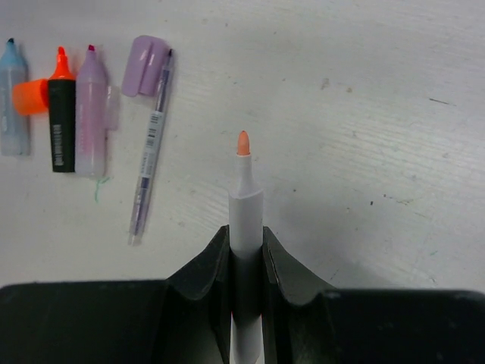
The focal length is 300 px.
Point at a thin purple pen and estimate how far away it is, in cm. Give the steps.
Location: (152, 152)
Edge pixels: (134, 243), (171, 49)
Size in the image = √((171 - 134)² + (243 - 49)²) = 197 px
Actual size ≈ 14.6 cm
Depth = focal length × actual size / size in the image = 300 × 14.6 / 197 = 22.2 cm
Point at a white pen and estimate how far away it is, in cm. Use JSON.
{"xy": [245, 208], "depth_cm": 10.4}
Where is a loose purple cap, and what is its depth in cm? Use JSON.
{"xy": [147, 76], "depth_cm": 20.6}
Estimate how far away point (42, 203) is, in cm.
25.9
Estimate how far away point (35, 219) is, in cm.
26.3
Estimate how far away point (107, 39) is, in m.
0.233
